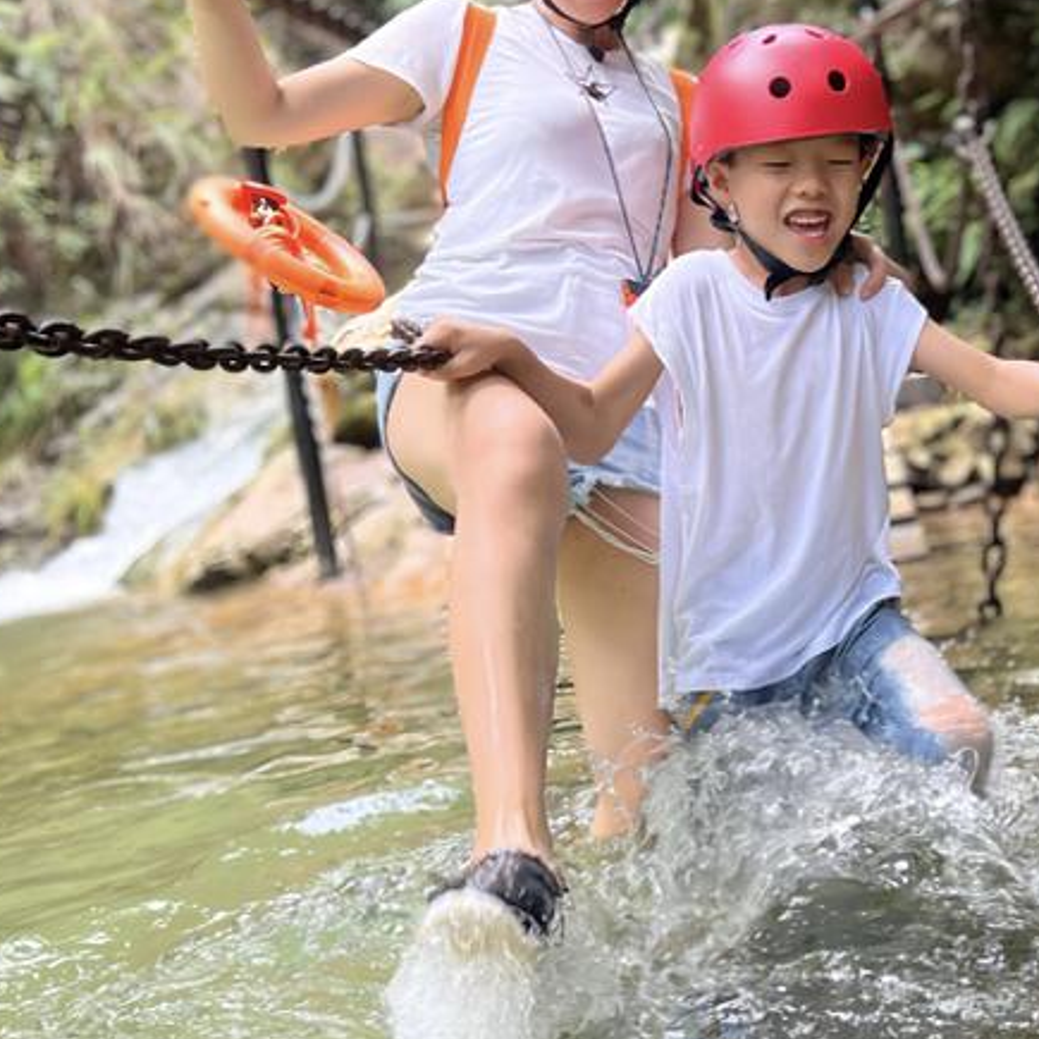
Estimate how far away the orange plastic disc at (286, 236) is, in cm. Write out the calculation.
Endpoints: (197, 181), (372, 311)
Physical span ≈ 32.7 cm
Span in pixels = √((372 - 197)² + (311 - 181)²) = 218 px
Focal length ≈ 1640 px
Distance from the camera = focal length · physical span / span in pixels = 1640 · 32.7 / 218 = 246.0 cm
